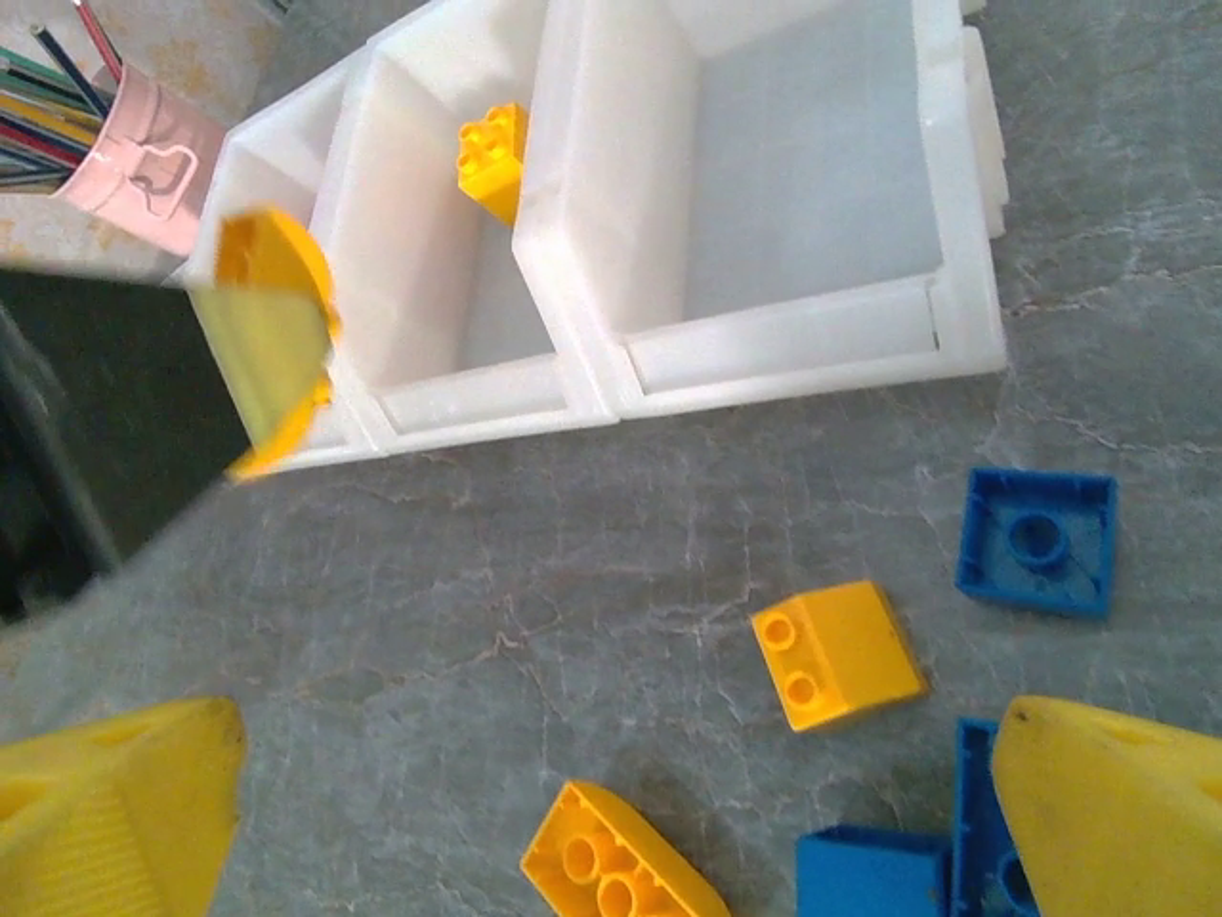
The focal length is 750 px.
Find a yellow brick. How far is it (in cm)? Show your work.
Position in the image: (837, 658)
Endpoints: (771, 677), (898, 630)
Span in pixels = √((898 − 771)² + (677 − 630)²) = 135 px
True span ≈ 3.7 cm
Depth = focal length × true span / span in pixels = 750 × 3.7 / 135 = 20.6 cm
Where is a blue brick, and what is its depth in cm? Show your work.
Position in the image: (1037, 549)
Endpoints: (1032, 607), (1043, 472)
Span in pixels = √((1043 − 1032)² + (607 − 472)²) = 135 px
True span ≈ 3.3 cm
Depth = focal length × true span / span in pixels = 750 × 3.3 / 135 = 18.3 cm
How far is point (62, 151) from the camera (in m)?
0.419
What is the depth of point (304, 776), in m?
0.331
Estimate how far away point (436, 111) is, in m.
0.347
